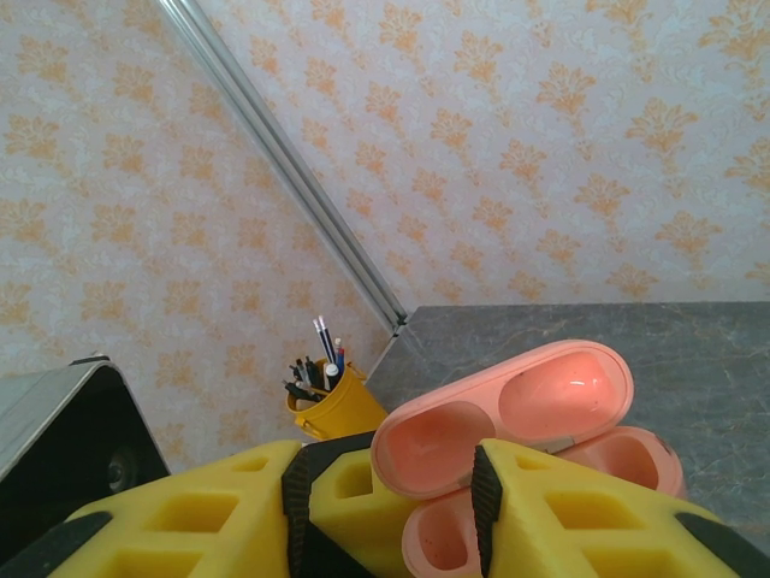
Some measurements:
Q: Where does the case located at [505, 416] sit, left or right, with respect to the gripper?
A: right
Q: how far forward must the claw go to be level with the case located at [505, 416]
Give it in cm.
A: 1.5
